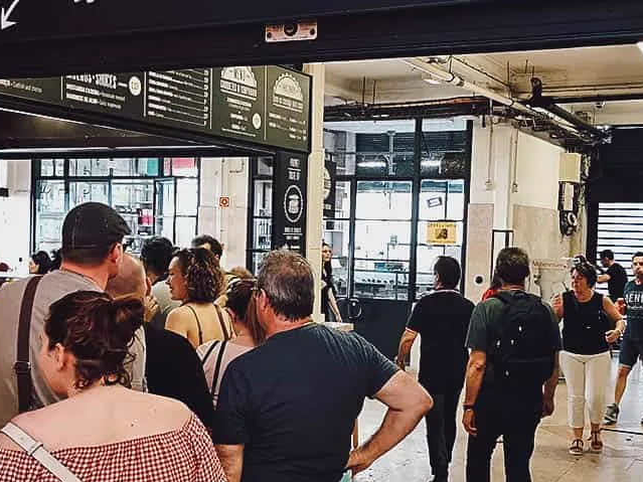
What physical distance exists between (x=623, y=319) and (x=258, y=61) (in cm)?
647

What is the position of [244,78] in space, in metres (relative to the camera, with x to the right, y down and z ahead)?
(-0.53, -1.11, 6.30)

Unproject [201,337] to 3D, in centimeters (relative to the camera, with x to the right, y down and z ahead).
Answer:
(-52, 42, 392)

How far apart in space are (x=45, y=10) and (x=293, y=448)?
1.42 m

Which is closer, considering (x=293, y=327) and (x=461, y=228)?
(x=293, y=327)

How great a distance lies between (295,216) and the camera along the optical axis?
7340mm

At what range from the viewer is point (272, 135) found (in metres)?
6.74

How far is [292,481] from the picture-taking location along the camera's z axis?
251 cm

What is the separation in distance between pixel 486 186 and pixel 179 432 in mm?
10140

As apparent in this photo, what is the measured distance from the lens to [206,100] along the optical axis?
19.3ft

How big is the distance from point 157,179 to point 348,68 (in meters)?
3.21

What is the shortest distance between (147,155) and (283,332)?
4.89 meters

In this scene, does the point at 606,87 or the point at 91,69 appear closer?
the point at 91,69

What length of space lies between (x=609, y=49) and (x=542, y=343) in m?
5.90

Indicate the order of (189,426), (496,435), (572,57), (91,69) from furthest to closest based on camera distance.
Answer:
(572,57) → (496,435) → (91,69) → (189,426)

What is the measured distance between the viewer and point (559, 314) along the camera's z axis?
7985mm

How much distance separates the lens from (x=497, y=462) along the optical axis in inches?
278

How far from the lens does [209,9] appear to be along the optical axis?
239 centimetres

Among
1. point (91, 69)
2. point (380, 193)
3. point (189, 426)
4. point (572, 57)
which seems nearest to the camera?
point (189, 426)

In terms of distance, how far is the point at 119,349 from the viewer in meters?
1.95

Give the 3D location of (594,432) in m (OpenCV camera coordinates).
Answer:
(2.25, 1.58, 7.40)

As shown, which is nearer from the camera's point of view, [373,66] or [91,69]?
[91,69]

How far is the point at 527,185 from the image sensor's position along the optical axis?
40.3 ft
